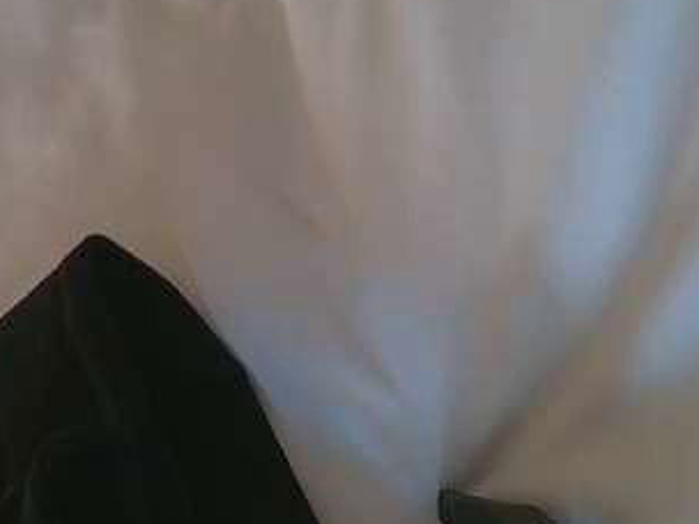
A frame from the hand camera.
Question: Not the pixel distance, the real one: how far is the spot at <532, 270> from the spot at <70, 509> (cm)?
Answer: roughly 10.9 centimeters

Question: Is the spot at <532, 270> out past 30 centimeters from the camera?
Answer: no

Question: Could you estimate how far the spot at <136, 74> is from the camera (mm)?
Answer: roughly 288 millimeters

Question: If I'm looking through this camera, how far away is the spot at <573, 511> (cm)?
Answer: roughly 16.8 centimeters

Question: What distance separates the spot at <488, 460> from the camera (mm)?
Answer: roughly 180 millimeters

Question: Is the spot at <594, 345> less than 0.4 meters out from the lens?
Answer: yes

